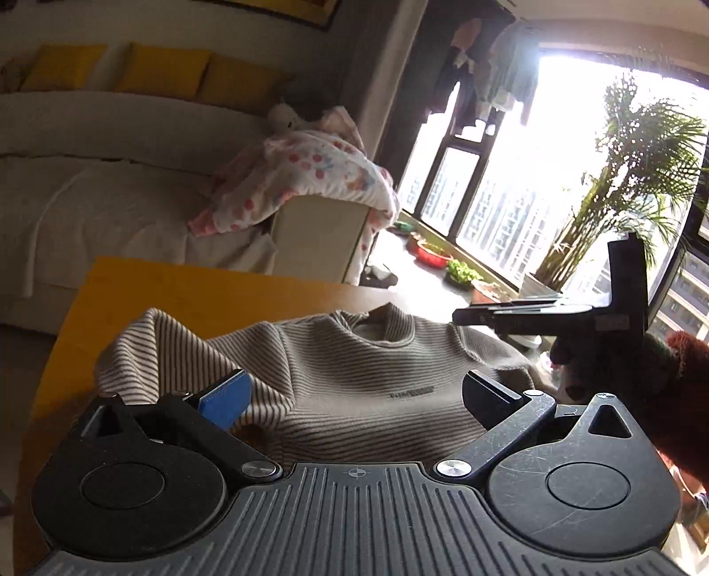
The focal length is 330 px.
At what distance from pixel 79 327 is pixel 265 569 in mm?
300

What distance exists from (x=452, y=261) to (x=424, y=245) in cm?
37.5

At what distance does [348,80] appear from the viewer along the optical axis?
108.1 centimetres

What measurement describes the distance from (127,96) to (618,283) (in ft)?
5.125

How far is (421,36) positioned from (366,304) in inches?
49.33

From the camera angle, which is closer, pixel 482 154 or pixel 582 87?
pixel 582 87

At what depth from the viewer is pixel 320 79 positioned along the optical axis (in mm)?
1236

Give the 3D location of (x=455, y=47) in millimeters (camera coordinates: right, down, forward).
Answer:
(666, -1640, 1686)

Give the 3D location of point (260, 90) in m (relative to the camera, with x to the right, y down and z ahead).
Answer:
(-0.404, -0.863, 1.181)

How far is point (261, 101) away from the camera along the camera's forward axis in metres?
1.198

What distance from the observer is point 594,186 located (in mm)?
1562

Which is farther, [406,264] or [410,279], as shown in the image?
[406,264]

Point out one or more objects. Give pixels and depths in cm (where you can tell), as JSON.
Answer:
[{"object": "yellow table", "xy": [186, 293], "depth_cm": 33.6}, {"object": "beige striped sweater", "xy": [368, 381]}, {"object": "potted palm", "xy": [634, 186]}]

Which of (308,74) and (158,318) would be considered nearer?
(158,318)

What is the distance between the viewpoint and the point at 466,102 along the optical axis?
2.441 meters

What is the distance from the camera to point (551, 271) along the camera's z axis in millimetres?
1755

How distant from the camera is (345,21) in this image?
3.926 ft

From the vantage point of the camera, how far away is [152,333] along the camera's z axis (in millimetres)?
163
